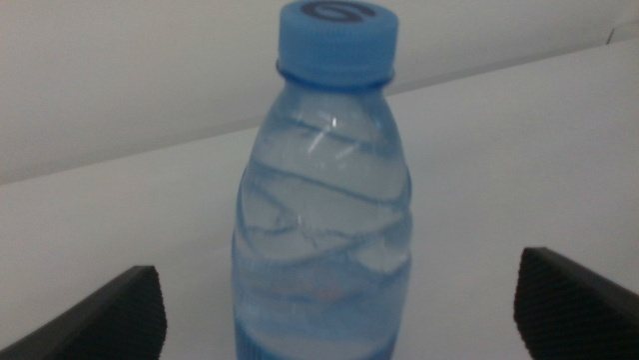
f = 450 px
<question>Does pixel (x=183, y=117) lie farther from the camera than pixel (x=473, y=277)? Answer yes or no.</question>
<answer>yes</answer>
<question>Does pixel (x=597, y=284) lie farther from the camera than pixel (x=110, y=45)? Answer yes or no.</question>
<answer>no</answer>
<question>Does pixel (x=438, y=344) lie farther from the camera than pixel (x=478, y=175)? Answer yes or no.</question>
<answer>no</answer>
